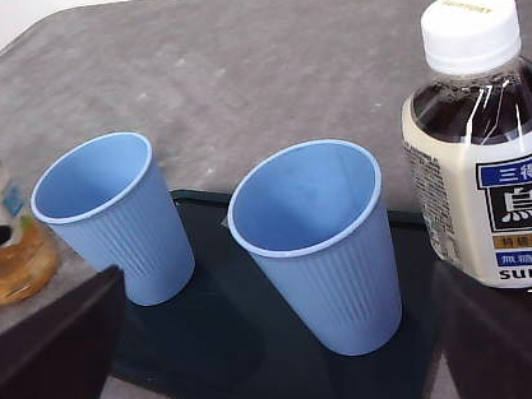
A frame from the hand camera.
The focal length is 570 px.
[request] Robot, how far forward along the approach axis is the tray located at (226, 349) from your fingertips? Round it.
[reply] approximately 19cm
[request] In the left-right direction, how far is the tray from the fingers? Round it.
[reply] 3cm left
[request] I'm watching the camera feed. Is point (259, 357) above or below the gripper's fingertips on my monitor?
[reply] below
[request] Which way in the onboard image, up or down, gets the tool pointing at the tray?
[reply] down
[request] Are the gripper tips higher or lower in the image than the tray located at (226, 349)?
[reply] higher
